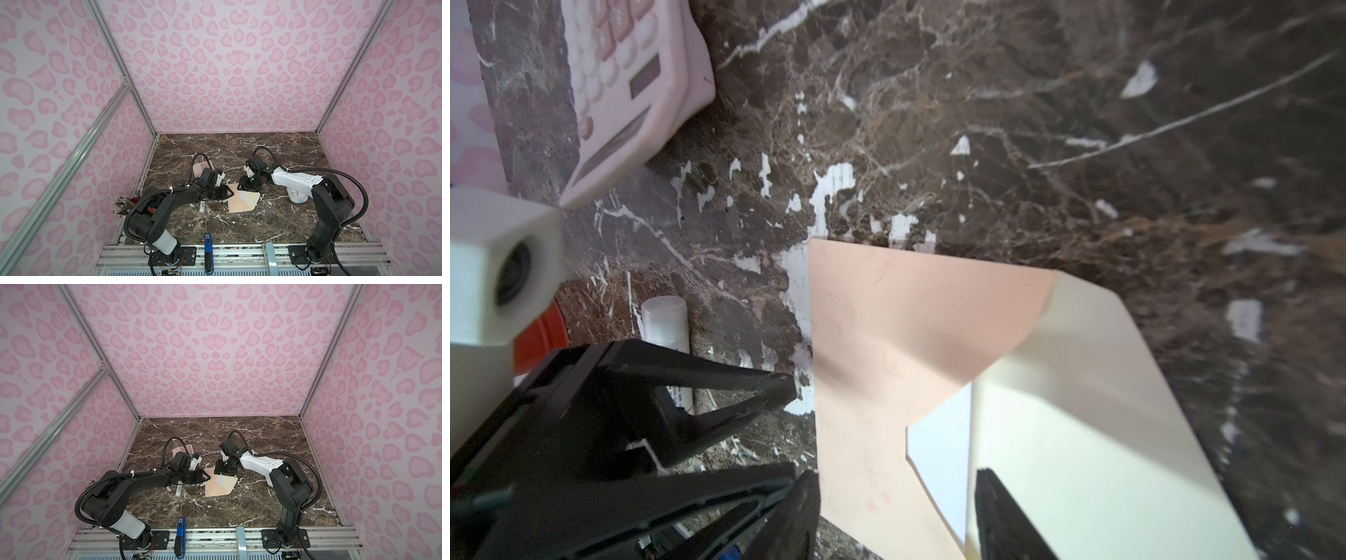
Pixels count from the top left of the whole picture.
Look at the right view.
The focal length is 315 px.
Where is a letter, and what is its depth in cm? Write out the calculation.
Position in the image: (945, 437)
Endpoints: (910, 461), (969, 464)
Size in pixels = √((969 − 910)² + (464 − 461)²) = 59 px
Real size ≈ 2.8 cm
Distance from the camera = focal length × real size ÷ size in pixels = 315 × 2.8 ÷ 59 = 14.9 cm
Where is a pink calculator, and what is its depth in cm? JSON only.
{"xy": [628, 82], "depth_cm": 16.2}
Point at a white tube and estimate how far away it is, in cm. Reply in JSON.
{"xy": [665, 320], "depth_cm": 20.9}
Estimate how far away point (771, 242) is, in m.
0.171
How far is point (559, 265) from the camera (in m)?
0.102
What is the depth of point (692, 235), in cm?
20.5
